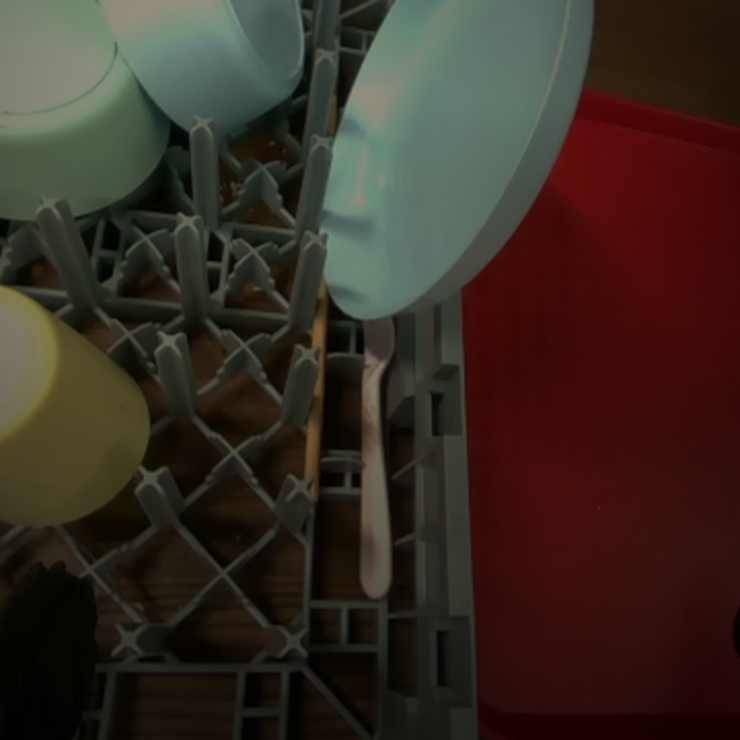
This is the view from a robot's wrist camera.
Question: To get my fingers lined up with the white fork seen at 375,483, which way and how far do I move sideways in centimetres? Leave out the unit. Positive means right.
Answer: -2

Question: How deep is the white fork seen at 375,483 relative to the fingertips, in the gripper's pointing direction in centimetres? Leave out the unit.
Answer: 19

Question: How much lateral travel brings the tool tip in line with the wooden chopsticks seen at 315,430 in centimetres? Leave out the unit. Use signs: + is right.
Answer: -5

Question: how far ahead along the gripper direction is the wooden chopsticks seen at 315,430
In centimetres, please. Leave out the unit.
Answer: 20

